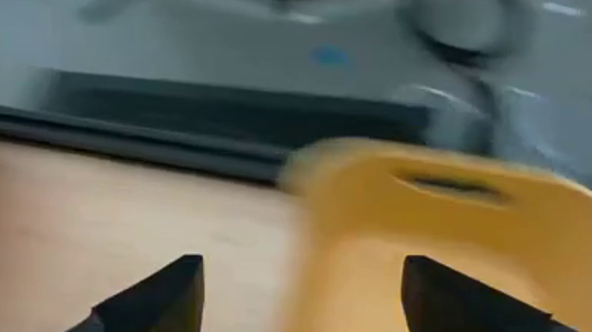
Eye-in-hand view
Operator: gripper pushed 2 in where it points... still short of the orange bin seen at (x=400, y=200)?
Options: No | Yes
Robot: Yes
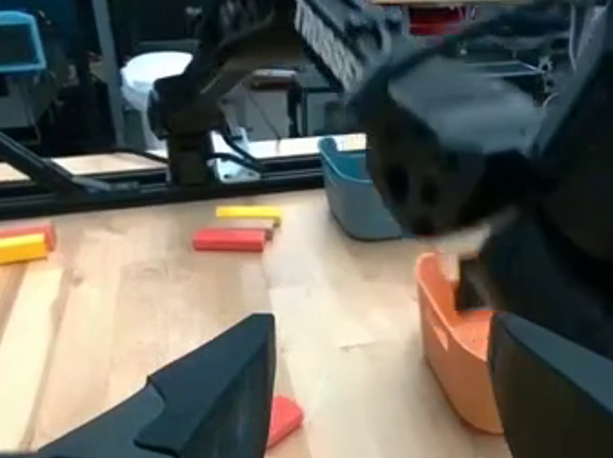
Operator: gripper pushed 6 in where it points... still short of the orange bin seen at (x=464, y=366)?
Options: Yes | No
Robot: Yes
